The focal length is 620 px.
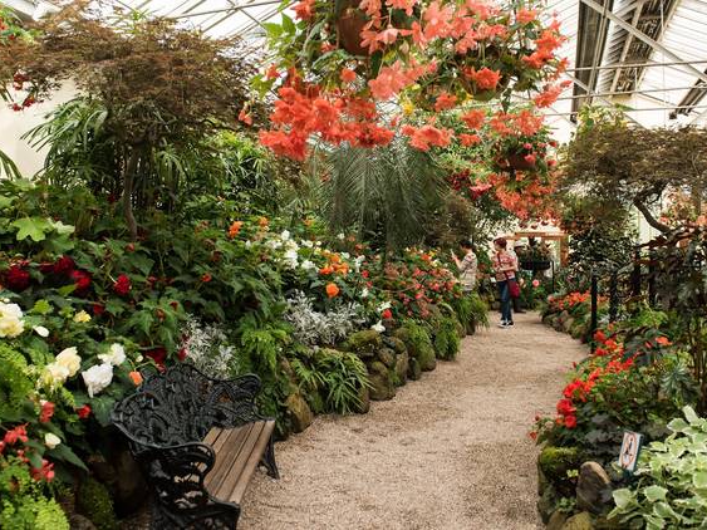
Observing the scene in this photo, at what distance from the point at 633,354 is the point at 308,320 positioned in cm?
236

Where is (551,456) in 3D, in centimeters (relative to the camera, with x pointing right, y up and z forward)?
(87, -84, 279)

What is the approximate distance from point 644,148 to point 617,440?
6.98ft

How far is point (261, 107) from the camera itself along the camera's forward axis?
3.16m

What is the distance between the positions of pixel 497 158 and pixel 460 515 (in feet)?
7.65

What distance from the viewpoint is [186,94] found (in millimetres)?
3007

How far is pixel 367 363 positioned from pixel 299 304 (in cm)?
79

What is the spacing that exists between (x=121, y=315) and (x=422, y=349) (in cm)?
344

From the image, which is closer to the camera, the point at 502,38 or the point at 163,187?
the point at 502,38

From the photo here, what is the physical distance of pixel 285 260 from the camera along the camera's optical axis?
15.4ft

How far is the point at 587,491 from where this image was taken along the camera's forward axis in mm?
2375

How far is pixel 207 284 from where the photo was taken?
375 cm

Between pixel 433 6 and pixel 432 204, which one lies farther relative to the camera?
pixel 432 204

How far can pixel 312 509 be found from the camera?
9.37 ft

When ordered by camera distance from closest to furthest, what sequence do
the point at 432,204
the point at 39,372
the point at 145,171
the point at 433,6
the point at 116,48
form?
1. the point at 433,6
2. the point at 39,372
3. the point at 116,48
4. the point at 145,171
5. the point at 432,204

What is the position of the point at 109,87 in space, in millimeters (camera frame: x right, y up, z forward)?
(-1134, 827, 2842)

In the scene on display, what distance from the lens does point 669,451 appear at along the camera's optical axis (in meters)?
2.17

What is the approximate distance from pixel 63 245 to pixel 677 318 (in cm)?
294

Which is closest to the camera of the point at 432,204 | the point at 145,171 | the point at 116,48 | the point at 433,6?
the point at 433,6

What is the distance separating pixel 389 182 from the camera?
21.1 ft

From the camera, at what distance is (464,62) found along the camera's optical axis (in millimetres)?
2108

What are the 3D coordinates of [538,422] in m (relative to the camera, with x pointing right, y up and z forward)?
(0.97, -0.83, 3.34)

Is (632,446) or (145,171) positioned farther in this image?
(145,171)
